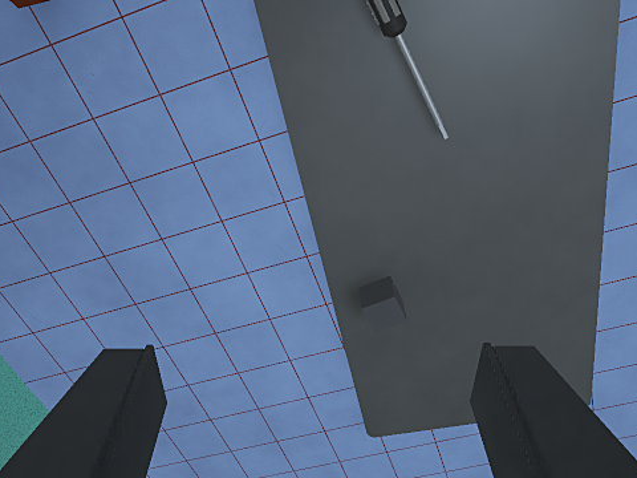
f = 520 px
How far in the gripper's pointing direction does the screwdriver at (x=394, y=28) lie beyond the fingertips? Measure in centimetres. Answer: 23.2 cm
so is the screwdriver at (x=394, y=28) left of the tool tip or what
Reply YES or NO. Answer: NO
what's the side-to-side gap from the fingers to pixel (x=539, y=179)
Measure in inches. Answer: 6.0 in to the right
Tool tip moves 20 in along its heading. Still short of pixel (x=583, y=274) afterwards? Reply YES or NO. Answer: NO
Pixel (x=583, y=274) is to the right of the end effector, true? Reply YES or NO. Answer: YES
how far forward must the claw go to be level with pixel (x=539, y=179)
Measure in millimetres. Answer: 244 mm
